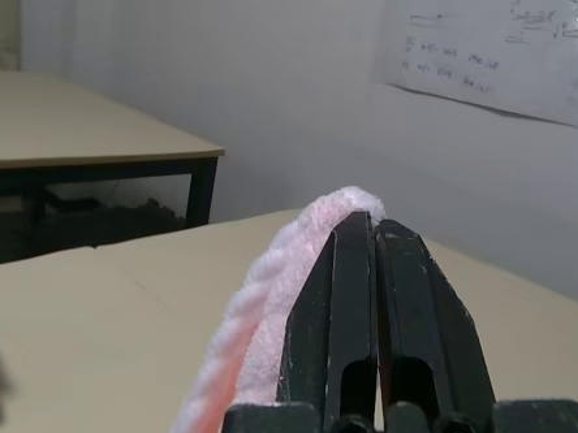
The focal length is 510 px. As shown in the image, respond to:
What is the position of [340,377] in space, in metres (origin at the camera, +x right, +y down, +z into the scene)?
(0.008, 0.024, 0.078)

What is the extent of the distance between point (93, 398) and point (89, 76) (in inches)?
87.66

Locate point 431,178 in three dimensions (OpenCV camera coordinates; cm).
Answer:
(38.1, -10.1, 134.8)

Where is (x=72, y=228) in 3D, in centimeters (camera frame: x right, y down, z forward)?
(-87.9, 4.6, 212.9)

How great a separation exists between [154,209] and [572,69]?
1.905 metres

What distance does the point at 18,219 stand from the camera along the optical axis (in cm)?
220.9

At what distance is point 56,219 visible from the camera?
2.190 m

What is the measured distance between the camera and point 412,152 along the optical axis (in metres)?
1.375

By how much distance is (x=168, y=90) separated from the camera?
2.022 m

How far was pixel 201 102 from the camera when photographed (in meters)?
1.908

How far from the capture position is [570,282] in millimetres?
1152

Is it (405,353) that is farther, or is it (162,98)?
(162,98)

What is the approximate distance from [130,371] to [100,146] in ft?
2.891

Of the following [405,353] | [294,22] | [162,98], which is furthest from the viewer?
[162,98]

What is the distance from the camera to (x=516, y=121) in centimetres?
117.8

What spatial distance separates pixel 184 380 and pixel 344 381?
18.72 inches

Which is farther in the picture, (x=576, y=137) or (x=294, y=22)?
(x=294, y=22)

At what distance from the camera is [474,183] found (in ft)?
4.175

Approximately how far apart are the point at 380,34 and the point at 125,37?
4.113ft

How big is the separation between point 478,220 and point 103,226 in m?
1.526

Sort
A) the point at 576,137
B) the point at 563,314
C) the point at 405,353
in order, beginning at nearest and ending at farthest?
the point at 405,353, the point at 563,314, the point at 576,137

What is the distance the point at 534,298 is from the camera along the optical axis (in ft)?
2.861

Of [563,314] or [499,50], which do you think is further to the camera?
[499,50]
